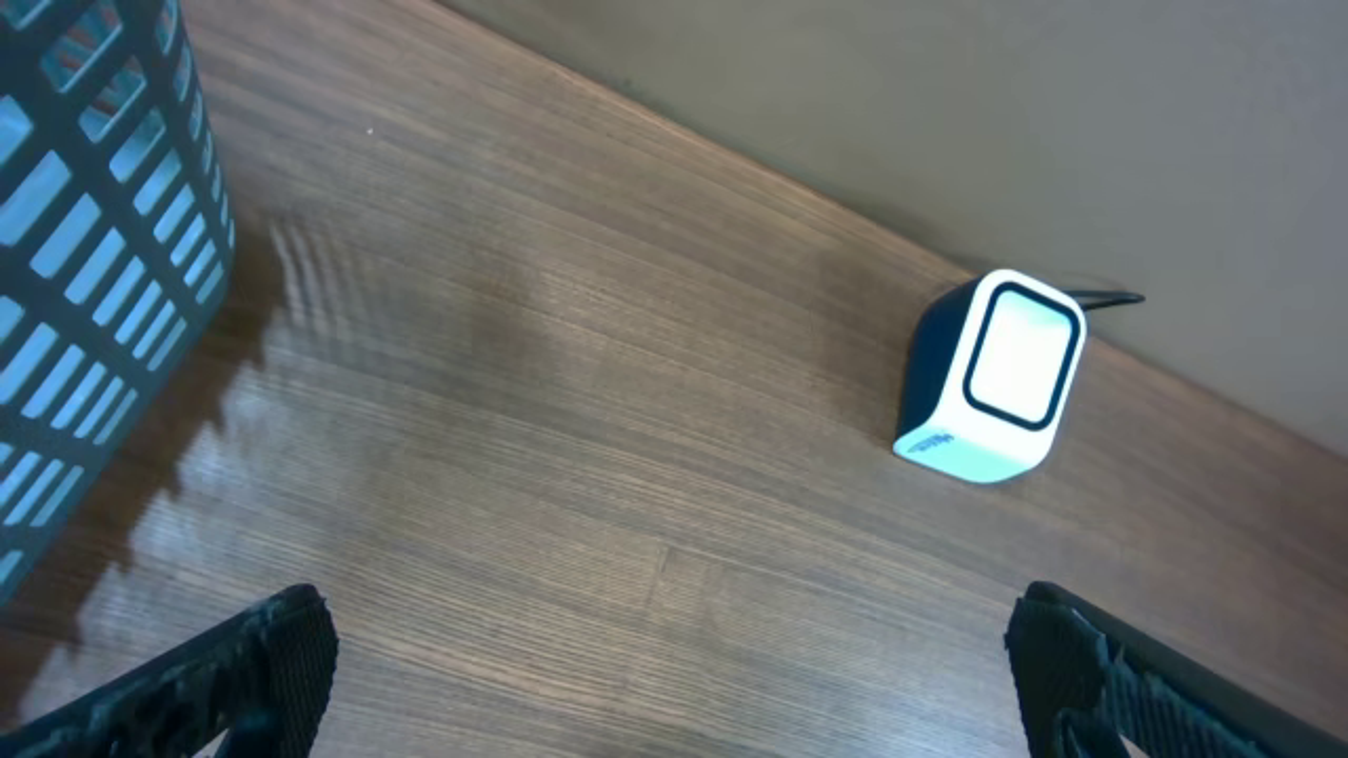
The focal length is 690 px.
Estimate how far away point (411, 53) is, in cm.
44.1
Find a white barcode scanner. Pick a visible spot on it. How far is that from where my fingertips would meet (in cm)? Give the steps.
Where the fingertips would meet: pixel (669, 623), depth: about 9.5 cm
White barcode scanner: pixel (999, 340), depth: about 42.6 cm
Forward = object depth - fingertip depth = 42.6 - 9.5 = 33.1 cm
Right of the fingertips: about 20.3 cm
Down from the fingertips: about -6.0 cm
Straight-line distance = sqrt(forward^2 + right^2 + down^2) = sqrt(33.1^2 + 20.3^2 + (-6.0)^2) = 39.3 cm
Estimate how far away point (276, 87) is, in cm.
40.6
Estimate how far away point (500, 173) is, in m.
0.437
